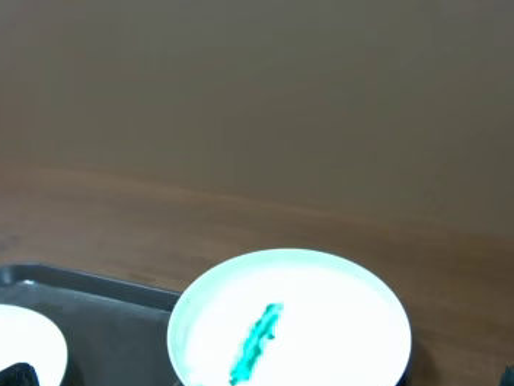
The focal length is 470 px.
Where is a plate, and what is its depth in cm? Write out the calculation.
Pixel: (290, 331)
Endpoints: (168, 342), (409, 342)
Size in pixels = 409 - 168 = 241 px
Actual size ≈ 18.2 cm
Depth = focal length × actual size / size in pixels = 470 × 18.2 / 241 = 35.5 cm
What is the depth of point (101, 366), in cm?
36.4
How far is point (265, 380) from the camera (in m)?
0.350
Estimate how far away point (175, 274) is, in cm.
49.4
